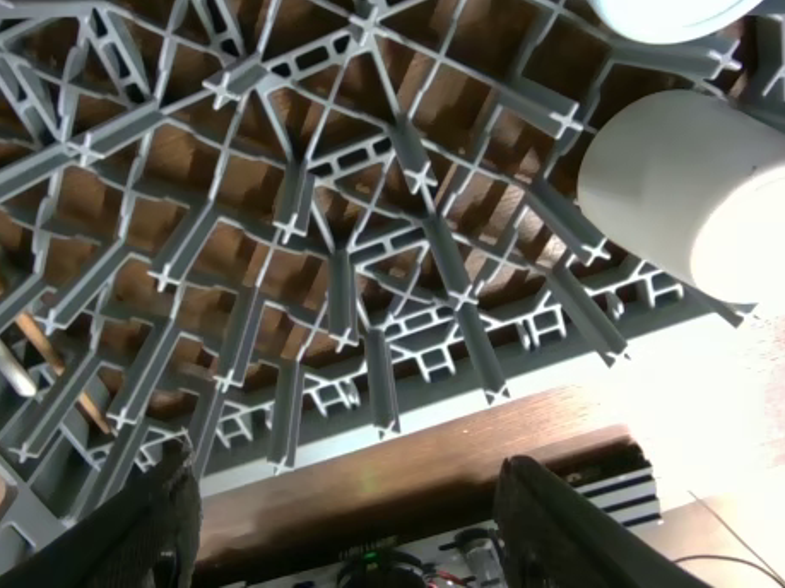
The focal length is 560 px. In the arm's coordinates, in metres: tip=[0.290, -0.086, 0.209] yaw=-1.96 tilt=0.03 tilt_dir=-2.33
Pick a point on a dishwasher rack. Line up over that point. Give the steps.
Dishwasher rack: pixel (322, 229)
Spot straight below the gripper: (340, 178)
Error right in the image ~ -0.010 m
Error up in the image ~ -0.027 m
Image right, in the arm's axes = (cos(yaw), sin(yaw)) = (cos(-1.96), sin(-1.96)) = (-0.379, -0.925)
Image up, in the arm's axes = (-sin(yaw), cos(yaw)) = (0.925, -0.379)
Move = error right * image right + error up * image up = -0.010 * (-0.379, -0.925) + (-0.027) * (0.925, -0.379) = (-0.021, 0.019) m
Target = tip + move = (0.290, -0.086) + (-0.021, 0.019) = (0.269, -0.067) m
Distance to move = sqrt((-0.021)**2 + 0.019**2) = 0.028 m
Lined up before moving (within 0.02 m)? 0.028 >= 0.02, so no
